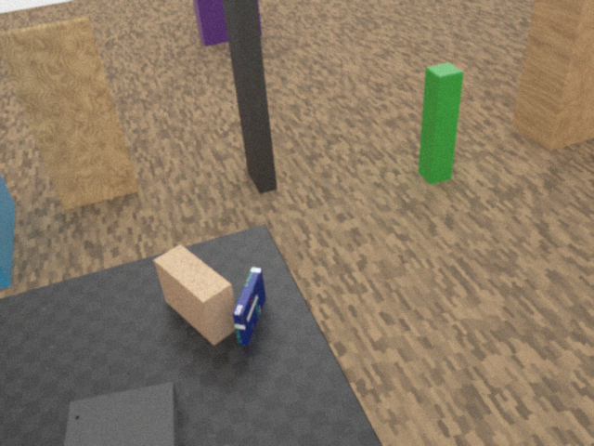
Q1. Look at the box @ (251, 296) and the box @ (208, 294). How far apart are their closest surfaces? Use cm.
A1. 0.7 cm

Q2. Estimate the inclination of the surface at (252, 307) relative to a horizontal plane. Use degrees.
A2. 90 degrees

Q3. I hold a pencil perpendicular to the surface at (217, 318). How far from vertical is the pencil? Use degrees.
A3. 90 degrees

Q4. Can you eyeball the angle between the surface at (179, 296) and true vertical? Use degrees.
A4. 0 degrees

